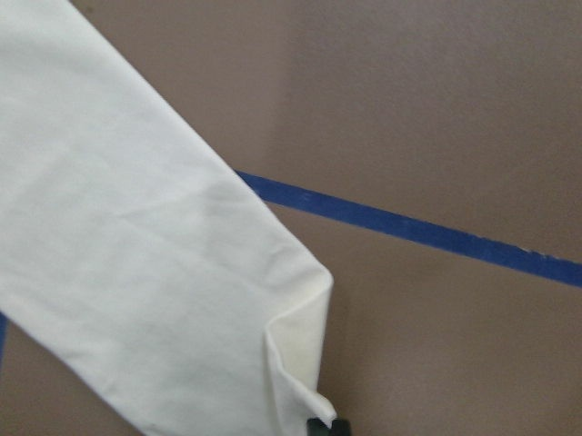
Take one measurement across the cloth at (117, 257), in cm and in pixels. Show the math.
Actual size ≈ 13.0 cm
Edges: (34, 338), (220, 158)
Apparent size = √((220 − 34)² + (338 − 158)²) = 259 px
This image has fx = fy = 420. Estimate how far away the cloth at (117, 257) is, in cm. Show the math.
Distance from the camera = focal length × actual size ÷ apparent size = 420 × 13.0 ÷ 259 = 21.1 cm
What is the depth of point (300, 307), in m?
0.192
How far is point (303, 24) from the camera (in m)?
0.181
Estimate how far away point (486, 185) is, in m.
0.181
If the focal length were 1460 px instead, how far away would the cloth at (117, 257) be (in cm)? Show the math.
Distance from the camera = focal length × actual size ÷ apparent size = 1460 × 13.0 ÷ 259 = 73.3 cm
